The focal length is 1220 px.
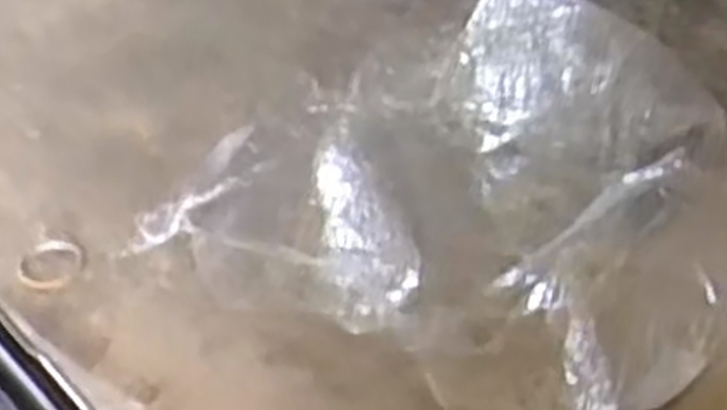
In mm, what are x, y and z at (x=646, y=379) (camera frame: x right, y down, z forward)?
(293, 181, 1269)

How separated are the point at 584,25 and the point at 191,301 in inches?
23.95

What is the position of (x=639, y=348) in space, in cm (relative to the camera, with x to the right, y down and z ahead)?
(29.0, 15.1, 128.8)

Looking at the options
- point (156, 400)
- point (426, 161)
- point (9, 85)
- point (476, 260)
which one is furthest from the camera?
point (9, 85)

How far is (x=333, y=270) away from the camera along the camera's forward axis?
141.8 centimetres

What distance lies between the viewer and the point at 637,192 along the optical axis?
4.597ft

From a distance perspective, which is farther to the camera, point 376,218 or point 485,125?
point 485,125

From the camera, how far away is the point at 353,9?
200.5cm

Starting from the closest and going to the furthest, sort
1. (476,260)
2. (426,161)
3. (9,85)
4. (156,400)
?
(156,400) → (476,260) → (426,161) → (9,85)

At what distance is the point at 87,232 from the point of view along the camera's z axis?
158.2cm

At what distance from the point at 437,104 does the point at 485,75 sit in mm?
89

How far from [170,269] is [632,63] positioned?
61.8 centimetres

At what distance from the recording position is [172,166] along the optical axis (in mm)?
1697

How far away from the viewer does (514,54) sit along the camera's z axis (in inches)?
64.51

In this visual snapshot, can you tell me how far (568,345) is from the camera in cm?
129.1

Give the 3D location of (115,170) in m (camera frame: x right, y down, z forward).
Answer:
(-0.346, -0.048, 1.699)

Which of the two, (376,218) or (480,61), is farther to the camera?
(480,61)

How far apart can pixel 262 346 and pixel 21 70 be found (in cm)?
79.2

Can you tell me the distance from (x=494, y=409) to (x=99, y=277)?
0.538 m

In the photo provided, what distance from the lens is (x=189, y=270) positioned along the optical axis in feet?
4.824

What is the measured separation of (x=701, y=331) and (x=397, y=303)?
1.082ft

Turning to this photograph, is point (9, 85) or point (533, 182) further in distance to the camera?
point (9, 85)

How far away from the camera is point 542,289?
4.384 feet
